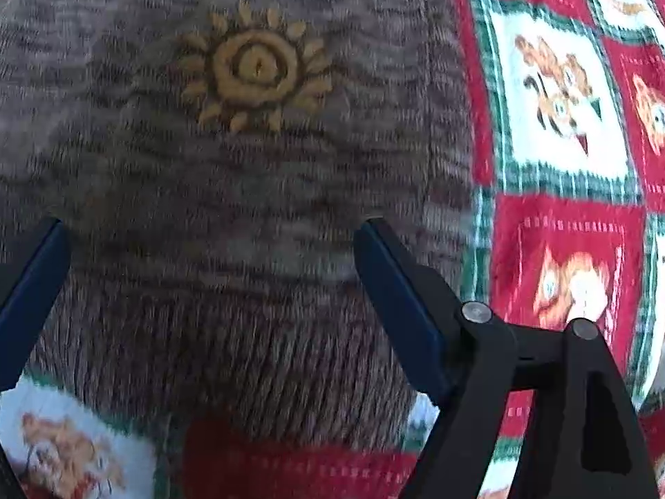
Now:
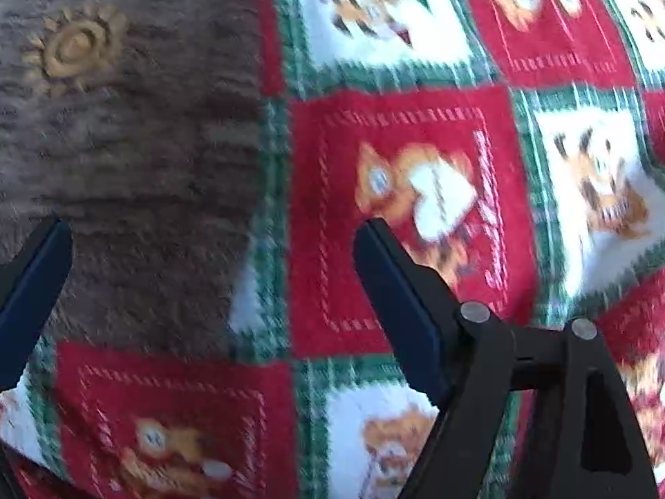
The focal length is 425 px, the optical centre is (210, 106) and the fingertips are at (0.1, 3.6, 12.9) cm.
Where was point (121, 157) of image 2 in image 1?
[326, 230]
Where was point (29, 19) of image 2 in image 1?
[177, 2]
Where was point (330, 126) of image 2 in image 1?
[527, 227]
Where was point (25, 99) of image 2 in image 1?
[188, 121]
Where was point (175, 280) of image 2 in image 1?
[370, 373]
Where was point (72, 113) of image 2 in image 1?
[261, 159]
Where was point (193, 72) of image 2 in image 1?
[407, 138]
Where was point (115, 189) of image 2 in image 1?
[317, 270]
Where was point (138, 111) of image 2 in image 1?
[346, 174]
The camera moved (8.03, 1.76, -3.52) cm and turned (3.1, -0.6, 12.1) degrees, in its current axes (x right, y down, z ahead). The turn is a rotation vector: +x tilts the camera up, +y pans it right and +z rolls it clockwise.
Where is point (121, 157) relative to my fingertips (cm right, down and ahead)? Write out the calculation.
Same point in image 1: (326, 230)
Lens distortion: small
Corrected for the turn = (326, 230) rotated by (-3.1, 0.6, -12.1) degrees = (359, 227)
Parallax in x = 359 - 121 = 238 px
Pixels from centre = 359 - 210 = 149 px
Depth = (focal length * move right - pixels from centre * move ahead) / parallax = (425 * 8.03 - 149 * (-3.52)) / 238 = (3412.75 - (-524.48)) / 238 = 3937.23 / 238 = 16.5 cm
Right of the camera = (x - centre x) * depth / focal length = (121 - 210) * 16.5 / 425 = -3.5 cm
Down from the camera = (y - centre y) * depth / focal length = (157 - 106) * 16.5 / 425 = 2.0 cm
From the fingertips = (right, down, depth) - fingertips = (-3.5, 2.0, 16.5) - (0.1, 3.6, 12.9) = (-3.6, -1.6, 3.6) cm
Would the fingertips close on that exact spot? no
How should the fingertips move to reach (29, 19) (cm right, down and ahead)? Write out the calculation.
Same point in image 1: (177, 2)
Lens distortion: too large to triangulate
Depth ~ 21.4 cm
Right of the camera ~ -9.9 cm
Down from the camera ~ -4.8 cm
From the fingertips = (right, down, depth) - fingertips = (-9.9, -4.8, 21.4) - (0.1, 3.6, 12.9) = (-10.0, -8.4, 8.5) cm
Would the fingertips close on that exact spot? no
